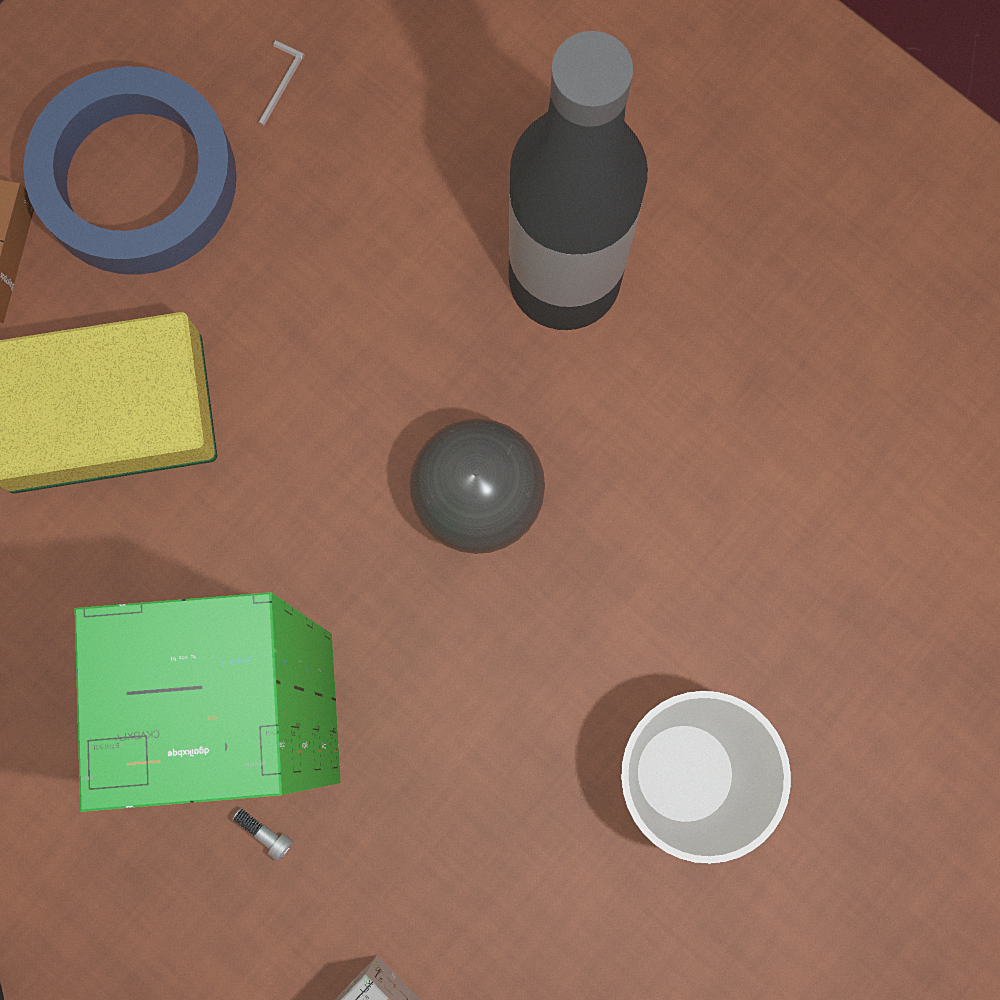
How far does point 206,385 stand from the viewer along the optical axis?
731mm

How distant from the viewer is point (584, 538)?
2.370ft

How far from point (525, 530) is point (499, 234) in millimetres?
171

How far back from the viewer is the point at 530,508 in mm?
675

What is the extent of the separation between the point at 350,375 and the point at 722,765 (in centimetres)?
27.6

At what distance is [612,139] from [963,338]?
28.0cm

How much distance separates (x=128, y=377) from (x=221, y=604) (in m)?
0.217

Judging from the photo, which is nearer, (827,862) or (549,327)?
(827,862)

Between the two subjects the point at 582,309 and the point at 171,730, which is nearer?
the point at 171,730

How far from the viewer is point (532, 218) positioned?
0.607 metres

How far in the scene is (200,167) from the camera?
2.403 feet

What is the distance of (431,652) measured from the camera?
0.712 meters

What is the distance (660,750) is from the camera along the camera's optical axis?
700 millimetres

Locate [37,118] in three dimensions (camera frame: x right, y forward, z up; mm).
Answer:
(-243, 737, 200)

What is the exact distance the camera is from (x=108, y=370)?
0.700 metres

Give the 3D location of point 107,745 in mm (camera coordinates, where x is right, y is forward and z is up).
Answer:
(-144, 515, -90)

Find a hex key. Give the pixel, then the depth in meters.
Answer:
[285, 80], 0.763 meters

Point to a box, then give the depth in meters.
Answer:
(203, 702), 0.518 meters
